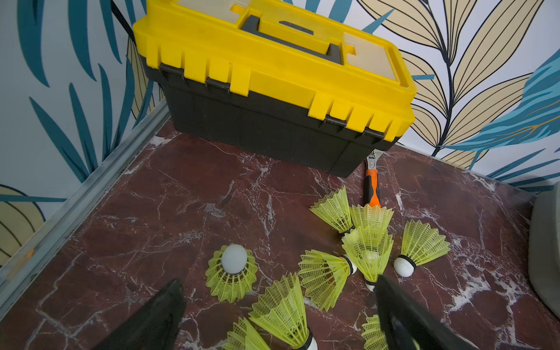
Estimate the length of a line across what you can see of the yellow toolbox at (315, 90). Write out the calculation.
Actual span ≈ 34.5 cm
Edge pixels: (135, 38), (414, 119)
Apparent span = √((414 - 135)² + (119 - 38)²) = 291 px
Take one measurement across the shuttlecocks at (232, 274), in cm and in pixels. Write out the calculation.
Actual span ≈ 5.8 cm
Edge pixels: (208, 260), (251, 285)
Apparent span = √((251 - 208)² + (285 - 260)²) = 50 px
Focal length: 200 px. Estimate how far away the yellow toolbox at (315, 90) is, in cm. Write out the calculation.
Depth = focal length · actual span / apparent span = 200 · 34.5 / 291 = 23.7 cm
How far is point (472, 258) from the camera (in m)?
0.35
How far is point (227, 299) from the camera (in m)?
0.23
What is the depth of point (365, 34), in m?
0.31
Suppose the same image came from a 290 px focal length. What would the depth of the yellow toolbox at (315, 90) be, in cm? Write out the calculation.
Depth = focal length · actual span / apparent span = 290 · 34.5 / 291 = 34.4 cm
